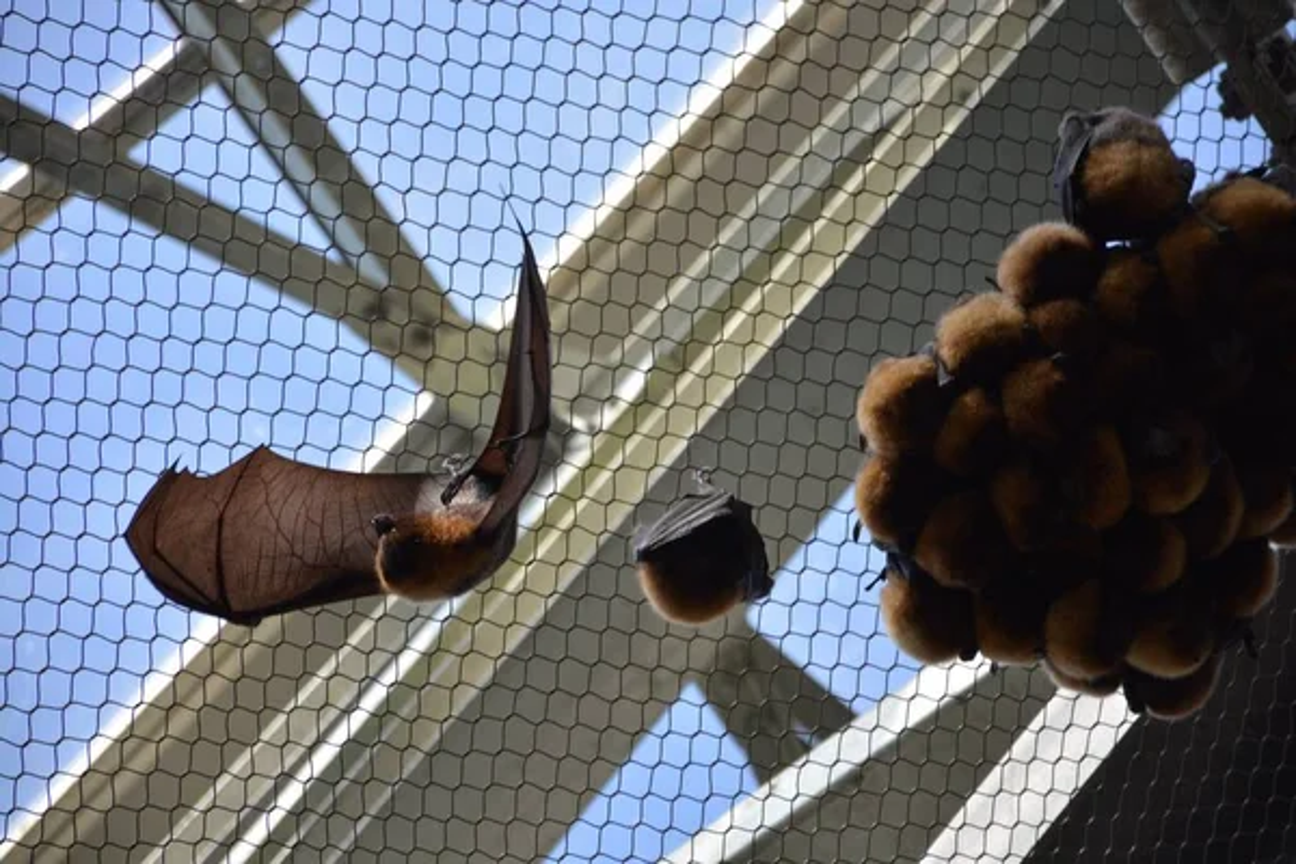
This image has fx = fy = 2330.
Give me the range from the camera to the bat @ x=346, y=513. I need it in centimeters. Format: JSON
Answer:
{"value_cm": 235.9}
